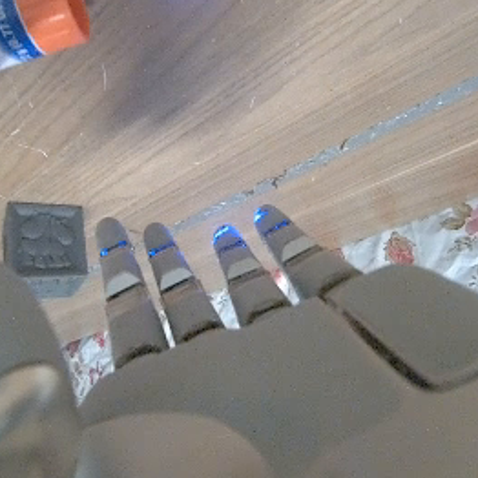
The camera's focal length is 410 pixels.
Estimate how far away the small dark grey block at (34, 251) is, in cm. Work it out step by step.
Actual size ≈ 5.4 cm
Endpoints: (4, 251), (84, 251)
Apparent size = 84 - 4 = 80 px
Depth = focal length · actual size / apparent size = 410 · 5.4 / 80 = 27.7 cm
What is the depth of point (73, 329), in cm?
73.8
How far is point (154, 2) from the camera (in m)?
0.169
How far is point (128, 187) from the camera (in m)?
0.304
